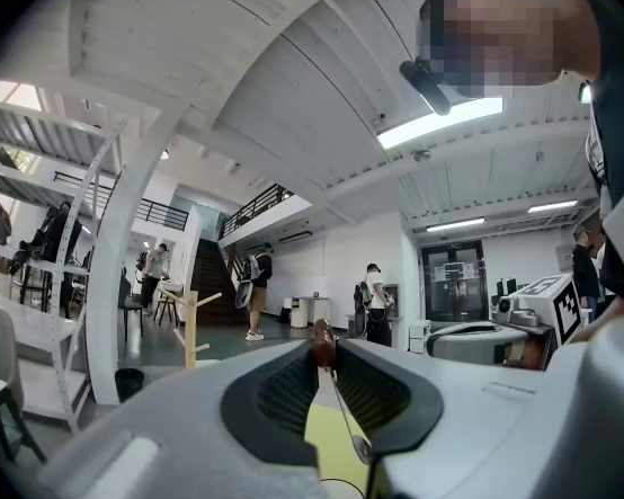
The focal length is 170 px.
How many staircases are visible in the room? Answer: There is one staircase visible.
Which of these is closer to the viewer: the staircase at (208, 275) or the spot at (321, 127)? Answer: the spot at (321, 127)
Depth comparison between the spot at (204, 197) and the spot at (397, 221): which is farther? Answer: the spot at (204, 197)
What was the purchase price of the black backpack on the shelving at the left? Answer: Cannot be determined from the photo.
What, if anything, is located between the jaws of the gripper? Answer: A slender object with a brown, rounded end.
